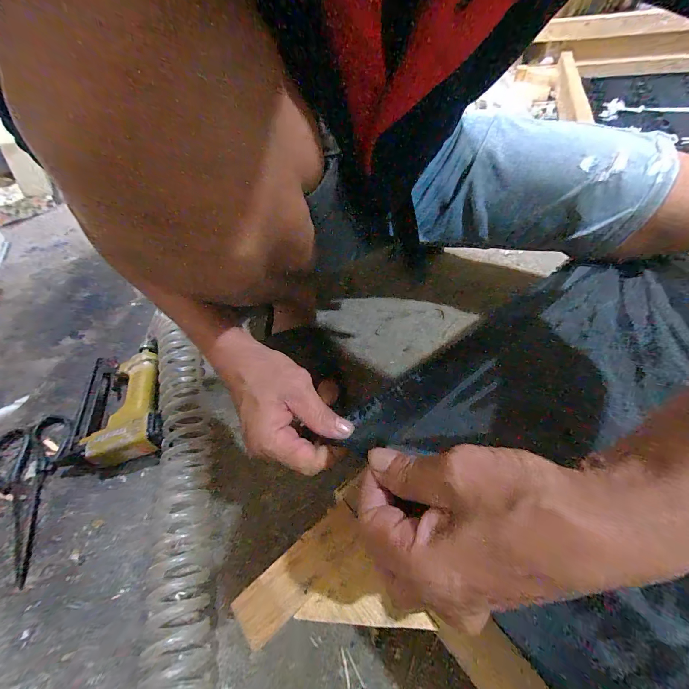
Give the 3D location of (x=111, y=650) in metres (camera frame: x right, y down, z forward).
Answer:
(-0.222, 0.292, 0.300)

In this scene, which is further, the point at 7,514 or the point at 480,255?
the point at 480,255

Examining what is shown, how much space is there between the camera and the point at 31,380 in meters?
0.514

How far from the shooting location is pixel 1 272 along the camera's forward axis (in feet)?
2.431

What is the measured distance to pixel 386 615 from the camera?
0.221m

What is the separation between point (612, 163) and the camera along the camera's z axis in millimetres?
350

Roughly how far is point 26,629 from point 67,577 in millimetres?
46

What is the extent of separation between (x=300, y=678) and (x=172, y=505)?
22.0 centimetres

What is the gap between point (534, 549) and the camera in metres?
0.116

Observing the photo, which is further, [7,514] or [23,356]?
[23,356]

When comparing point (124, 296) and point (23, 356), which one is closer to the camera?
point (23, 356)

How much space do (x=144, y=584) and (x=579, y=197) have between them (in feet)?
2.146

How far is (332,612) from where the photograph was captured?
0.726ft

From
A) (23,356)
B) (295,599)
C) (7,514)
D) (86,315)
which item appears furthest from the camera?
(86,315)

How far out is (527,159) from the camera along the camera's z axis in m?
0.377

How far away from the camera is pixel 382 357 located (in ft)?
1.692

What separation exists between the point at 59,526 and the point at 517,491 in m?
0.505

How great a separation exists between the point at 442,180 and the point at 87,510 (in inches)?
23.91

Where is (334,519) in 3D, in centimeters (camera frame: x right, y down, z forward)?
(-0.8, 14.1, 25.5)

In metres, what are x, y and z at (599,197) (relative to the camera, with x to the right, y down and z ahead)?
(0.294, -0.170, 0.364)

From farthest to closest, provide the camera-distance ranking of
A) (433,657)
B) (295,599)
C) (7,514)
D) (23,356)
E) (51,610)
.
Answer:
(23,356) > (7,514) > (51,610) > (433,657) > (295,599)

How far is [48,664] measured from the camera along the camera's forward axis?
0.300m

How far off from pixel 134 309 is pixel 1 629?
48.5cm
